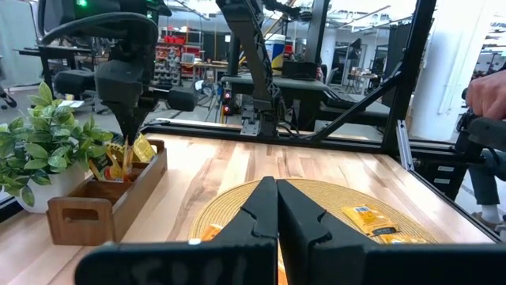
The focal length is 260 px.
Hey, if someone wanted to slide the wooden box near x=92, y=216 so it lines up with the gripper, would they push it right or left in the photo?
right
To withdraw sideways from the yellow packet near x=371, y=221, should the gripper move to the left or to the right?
left
